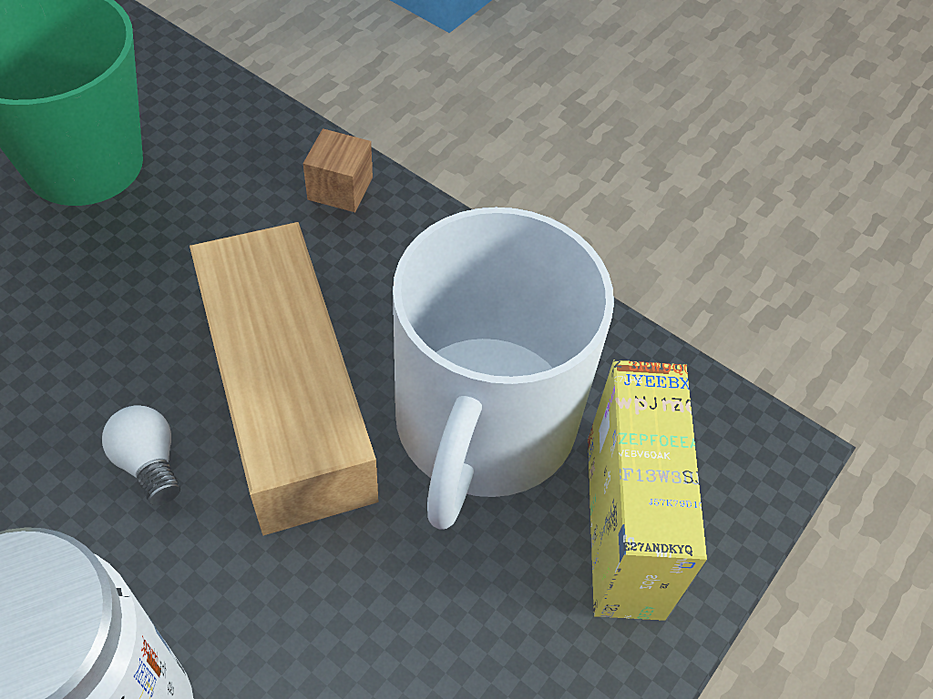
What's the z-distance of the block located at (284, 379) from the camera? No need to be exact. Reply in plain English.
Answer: The scene depth at the block located at (284, 379) is 16 inches.
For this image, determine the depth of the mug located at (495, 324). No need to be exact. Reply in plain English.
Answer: The z-distance from the camera to the mug located at (495, 324) is 18 inches.
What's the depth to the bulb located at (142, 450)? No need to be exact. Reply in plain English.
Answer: The camera sees the bulb located at (142, 450) at a depth of 16 inches.
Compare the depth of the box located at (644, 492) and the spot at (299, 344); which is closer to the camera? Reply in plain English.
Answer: Of the box located at (644, 492) and the spot at (299, 344), nearest the camera position is the box located at (644, 492).
